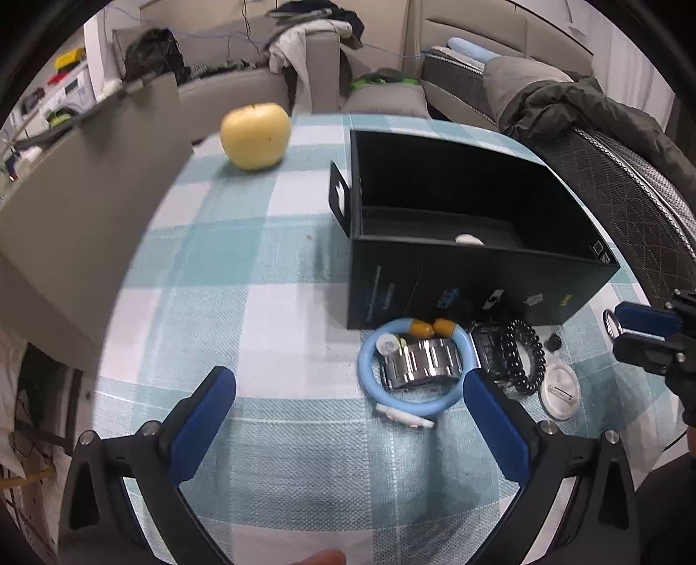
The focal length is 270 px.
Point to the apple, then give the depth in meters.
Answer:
(255, 134), 0.209 meters

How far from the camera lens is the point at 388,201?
21.2 centimetres

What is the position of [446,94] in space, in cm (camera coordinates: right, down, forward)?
(50.2, -102.8, 100.8)

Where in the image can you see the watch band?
(424,363)

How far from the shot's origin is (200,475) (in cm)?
10.2

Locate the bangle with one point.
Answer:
(370, 378)

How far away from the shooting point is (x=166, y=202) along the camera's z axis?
228 mm

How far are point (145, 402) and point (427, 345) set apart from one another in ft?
0.555

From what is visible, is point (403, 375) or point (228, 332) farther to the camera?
point (228, 332)

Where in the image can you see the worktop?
(278,278)

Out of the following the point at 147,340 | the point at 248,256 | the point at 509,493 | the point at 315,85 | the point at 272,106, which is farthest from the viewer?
the point at 315,85

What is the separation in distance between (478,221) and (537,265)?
12.7cm

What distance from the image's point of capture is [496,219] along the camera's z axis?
0.222 m

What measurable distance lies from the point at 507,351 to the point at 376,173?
15.5cm

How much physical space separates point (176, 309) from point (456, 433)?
0.191m

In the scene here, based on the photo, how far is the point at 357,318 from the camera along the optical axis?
0.145m

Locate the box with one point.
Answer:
(478,278)

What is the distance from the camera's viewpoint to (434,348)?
12.6cm

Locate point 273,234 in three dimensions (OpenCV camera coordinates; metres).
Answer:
(-0.058, -0.048, 0.199)

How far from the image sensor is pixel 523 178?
7.10 inches

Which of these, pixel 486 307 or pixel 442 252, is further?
pixel 486 307

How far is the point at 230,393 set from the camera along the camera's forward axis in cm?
10.5
